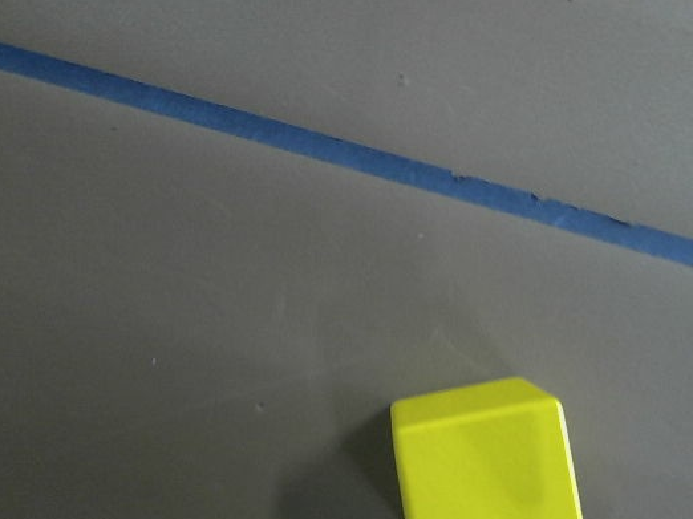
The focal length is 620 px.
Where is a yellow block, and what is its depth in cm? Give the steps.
Pixel: (482, 450)
Edges: (402, 499), (572, 470)
Size in pixels = sqrt((572 - 402)**2 + (499 - 470)**2) = 172 px
True size ~ 4.8 cm
Depth = focal length * true size / size in pixels = 620 * 4.8 / 172 = 17.3 cm
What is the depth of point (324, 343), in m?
0.222
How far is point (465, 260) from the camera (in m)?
0.226
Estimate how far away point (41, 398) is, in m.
0.219
